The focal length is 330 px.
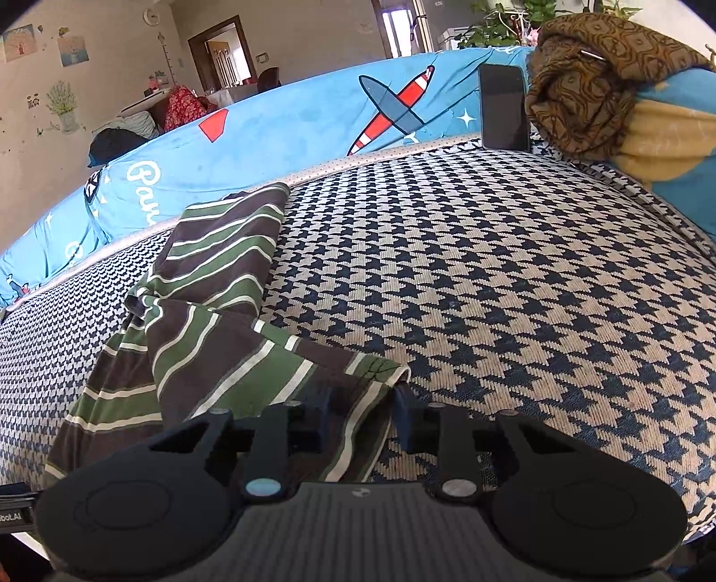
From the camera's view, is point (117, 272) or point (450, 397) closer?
point (450, 397)

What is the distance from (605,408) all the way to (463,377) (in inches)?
3.03

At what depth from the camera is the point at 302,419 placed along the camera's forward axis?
0.301 feet

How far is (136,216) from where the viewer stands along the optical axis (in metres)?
0.54

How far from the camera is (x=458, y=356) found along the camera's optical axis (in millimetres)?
173

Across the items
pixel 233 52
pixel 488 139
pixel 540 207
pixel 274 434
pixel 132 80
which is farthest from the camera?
pixel 233 52

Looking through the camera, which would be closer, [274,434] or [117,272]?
[274,434]

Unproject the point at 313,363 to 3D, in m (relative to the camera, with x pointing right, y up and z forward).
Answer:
(-0.027, -0.030, 0.187)

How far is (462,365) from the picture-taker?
0.554 ft

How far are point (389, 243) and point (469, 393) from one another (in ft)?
0.54

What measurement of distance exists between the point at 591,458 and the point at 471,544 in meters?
0.04

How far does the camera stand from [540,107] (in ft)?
0.94

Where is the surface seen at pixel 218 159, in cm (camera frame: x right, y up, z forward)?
(-24.8, 26.5, 50.3)

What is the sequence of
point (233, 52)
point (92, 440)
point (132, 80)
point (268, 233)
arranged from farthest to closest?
1. point (233, 52)
2. point (132, 80)
3. point (268, 233)
4. point (92, 440)

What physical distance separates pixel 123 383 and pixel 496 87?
0.62 meters

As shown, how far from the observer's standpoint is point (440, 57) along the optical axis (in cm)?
42.6

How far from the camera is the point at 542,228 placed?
0.24m

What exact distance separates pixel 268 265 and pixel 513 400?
0.24m

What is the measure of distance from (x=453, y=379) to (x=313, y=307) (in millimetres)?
122

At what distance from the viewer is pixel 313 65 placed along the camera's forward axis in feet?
10.93

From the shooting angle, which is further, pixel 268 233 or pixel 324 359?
pixel 268 233

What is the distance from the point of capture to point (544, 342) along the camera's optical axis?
0.16 m

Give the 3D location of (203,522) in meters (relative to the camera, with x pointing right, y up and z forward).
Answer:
(-0.026, -0.036, 0.043)
